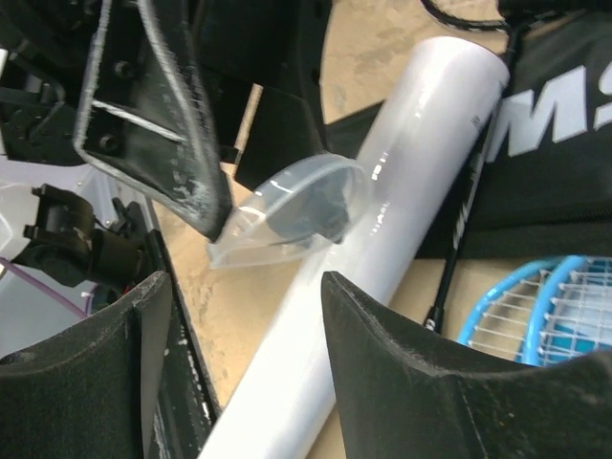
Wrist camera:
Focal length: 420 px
- In the camera image, which side of the gripper is the cap at column 286, row 210 on: left or right?
= right
- Does moving the gripper forward 4 in result in the fingertips passing the long white tube?
= Yes
- Measured from the camera, is the cap at column 286, row 210 farther or closer than the long white tube?
= closer
